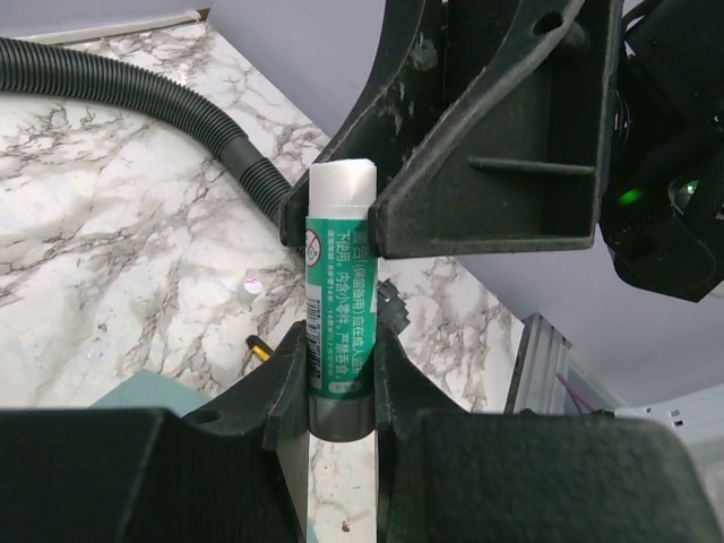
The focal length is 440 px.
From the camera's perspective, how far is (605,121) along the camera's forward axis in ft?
0.441

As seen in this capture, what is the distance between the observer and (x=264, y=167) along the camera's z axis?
52.5cm

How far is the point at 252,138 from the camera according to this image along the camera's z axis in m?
0.608

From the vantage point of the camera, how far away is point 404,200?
100mm

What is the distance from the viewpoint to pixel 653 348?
2.376ft

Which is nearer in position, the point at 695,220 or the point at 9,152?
the point at 695,220

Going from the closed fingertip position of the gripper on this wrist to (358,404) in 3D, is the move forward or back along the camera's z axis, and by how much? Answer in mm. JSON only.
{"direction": "back", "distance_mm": 31}

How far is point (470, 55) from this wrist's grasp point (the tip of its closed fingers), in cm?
11.1

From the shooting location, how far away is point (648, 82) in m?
0.195

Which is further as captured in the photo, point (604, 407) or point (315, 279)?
point (604, 407)

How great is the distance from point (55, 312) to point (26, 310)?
19 millimetres

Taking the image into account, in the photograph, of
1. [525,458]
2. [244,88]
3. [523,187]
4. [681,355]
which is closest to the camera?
[525,458]

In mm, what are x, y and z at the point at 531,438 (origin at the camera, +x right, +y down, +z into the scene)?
(12, 12, 33)

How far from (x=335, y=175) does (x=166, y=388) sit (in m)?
0.336

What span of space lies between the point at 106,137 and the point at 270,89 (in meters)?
0.291

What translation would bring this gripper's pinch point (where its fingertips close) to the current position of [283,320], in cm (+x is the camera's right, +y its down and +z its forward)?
(-8.2, 2.8, 33.1)

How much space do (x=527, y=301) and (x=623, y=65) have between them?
0.613 m

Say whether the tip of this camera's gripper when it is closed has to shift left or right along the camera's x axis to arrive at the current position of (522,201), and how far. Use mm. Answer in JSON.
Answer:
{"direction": "right", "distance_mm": 55}

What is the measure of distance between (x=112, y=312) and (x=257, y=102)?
1.317ft

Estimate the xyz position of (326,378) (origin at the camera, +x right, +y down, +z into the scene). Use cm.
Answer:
(-1.0, 2.7, 11.6)

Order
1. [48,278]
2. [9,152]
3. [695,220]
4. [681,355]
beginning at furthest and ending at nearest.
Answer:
[681,355] → [9,152] → [48,278] → [695,220]

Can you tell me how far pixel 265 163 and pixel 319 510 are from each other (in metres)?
0.379

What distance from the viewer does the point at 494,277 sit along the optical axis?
2.511ft

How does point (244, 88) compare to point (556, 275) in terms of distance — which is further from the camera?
point (556, 275)

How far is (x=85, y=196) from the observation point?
425mm

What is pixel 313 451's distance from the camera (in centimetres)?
9.4

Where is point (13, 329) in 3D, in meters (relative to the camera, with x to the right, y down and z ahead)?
(-0.270, 0.040, 0.335)
